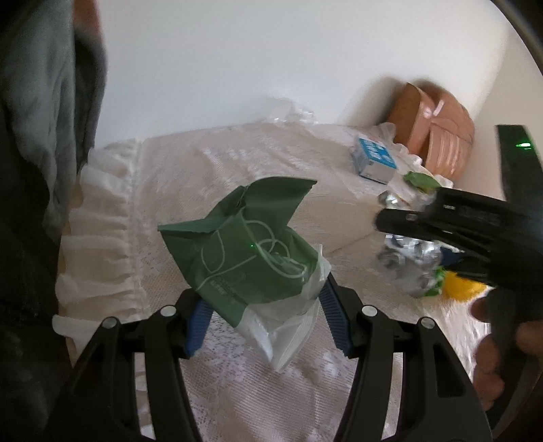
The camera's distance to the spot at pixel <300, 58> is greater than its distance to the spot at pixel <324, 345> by 14.7 centimetres.
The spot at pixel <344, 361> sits 15.2 centimetres from the camera.
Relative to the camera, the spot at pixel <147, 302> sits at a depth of 14.9 centimetres.
